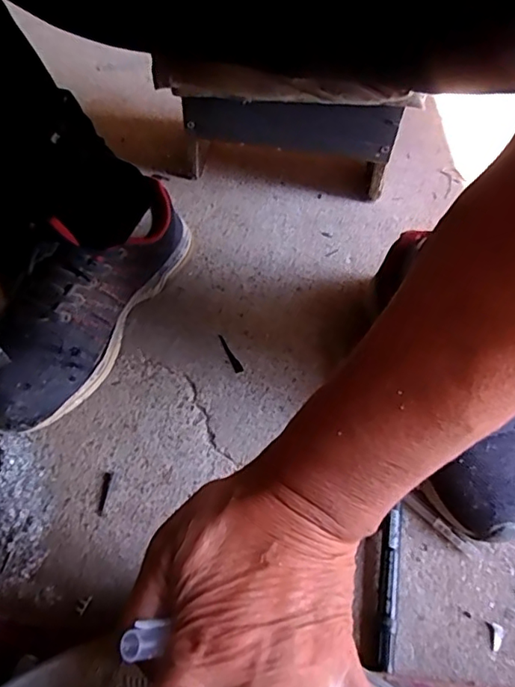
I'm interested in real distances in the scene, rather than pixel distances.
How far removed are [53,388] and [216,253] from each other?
0.813ft

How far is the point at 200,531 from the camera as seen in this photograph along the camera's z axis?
26.9 cm

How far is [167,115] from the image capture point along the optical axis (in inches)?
30.77

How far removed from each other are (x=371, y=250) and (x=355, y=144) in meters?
0.123

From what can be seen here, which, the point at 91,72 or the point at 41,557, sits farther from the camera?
the point at 91,72

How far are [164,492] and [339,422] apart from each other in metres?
0.234

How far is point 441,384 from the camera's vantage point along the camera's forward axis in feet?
0.758

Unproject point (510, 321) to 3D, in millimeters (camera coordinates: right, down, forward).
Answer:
(101, -9, 213)

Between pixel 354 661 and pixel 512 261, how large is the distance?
201 mm

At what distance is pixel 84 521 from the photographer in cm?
42.5

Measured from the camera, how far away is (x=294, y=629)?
25.3 centimetres

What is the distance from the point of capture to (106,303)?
0.486 meters

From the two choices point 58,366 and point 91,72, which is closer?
point 58,366

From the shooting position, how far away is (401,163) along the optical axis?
0.738 metres

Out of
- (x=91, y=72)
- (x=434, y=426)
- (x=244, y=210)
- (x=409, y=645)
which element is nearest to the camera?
(x=434, y=426)

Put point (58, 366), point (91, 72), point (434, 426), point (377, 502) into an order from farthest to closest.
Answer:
point (91, 72) → point (58, 366) → point (377, 502) → point (434, 426)

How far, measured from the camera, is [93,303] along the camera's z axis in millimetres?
473

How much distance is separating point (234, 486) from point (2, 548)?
22.9 cm

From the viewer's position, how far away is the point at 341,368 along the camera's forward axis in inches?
10.65

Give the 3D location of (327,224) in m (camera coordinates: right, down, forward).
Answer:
(0.086, -0.147, 0.653)

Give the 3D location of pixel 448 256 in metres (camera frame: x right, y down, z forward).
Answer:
(0.085, -0.039, 0.237)

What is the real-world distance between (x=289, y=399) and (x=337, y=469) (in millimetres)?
245

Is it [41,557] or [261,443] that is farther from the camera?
[261,443]
